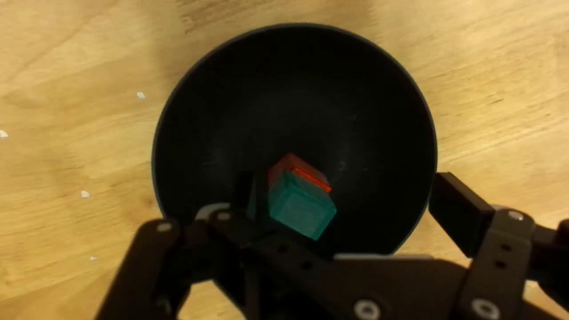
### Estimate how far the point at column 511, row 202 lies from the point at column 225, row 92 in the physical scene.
26.1cm

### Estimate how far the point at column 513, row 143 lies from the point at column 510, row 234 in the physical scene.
21.7cm

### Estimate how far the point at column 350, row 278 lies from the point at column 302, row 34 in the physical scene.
14.0cm

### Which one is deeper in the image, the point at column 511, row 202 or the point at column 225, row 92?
the point at column 511, row 202

